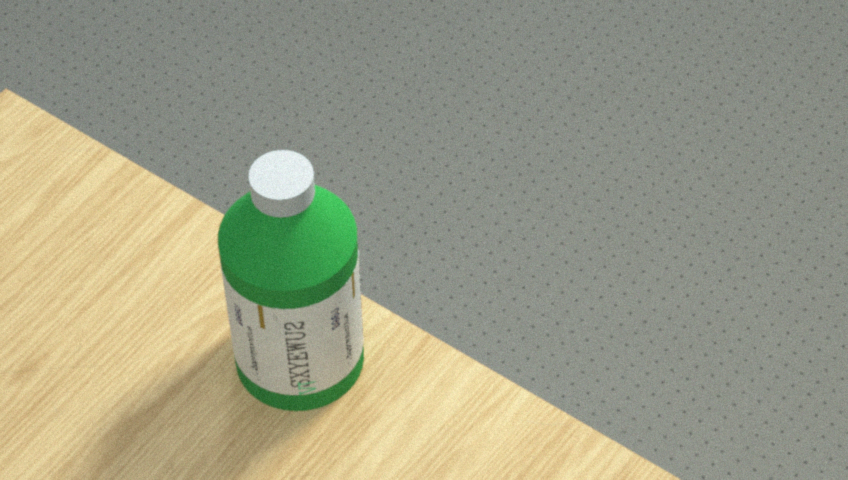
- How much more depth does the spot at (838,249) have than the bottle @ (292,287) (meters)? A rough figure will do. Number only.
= 1.0
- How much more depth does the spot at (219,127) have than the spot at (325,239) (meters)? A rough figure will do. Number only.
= 1.1
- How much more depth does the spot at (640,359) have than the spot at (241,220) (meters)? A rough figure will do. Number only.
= 0.9
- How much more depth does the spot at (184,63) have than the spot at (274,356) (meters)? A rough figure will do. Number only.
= 1.1
